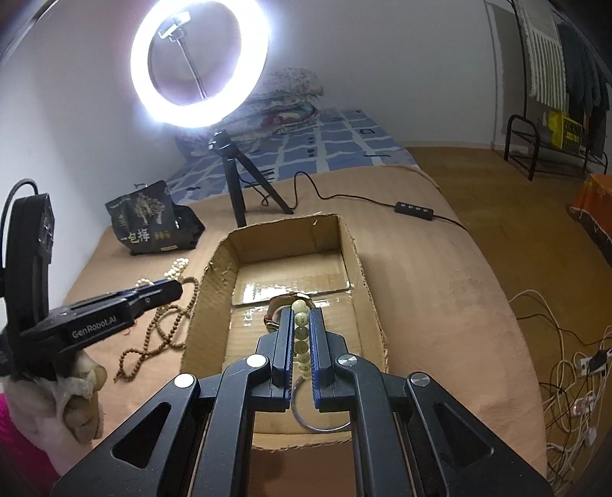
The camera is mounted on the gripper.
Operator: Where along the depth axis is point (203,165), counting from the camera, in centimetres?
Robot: Roughly 92.4 cm
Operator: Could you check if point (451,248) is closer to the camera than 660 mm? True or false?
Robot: True
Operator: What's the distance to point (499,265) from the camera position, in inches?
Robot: Roughly 24.2 in
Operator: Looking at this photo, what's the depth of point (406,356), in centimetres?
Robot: Roughly 20.7 cm
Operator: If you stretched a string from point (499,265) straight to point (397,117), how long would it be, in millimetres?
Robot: Roughly 1182 mm
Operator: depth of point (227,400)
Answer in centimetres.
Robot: Roughly 6.0 cm
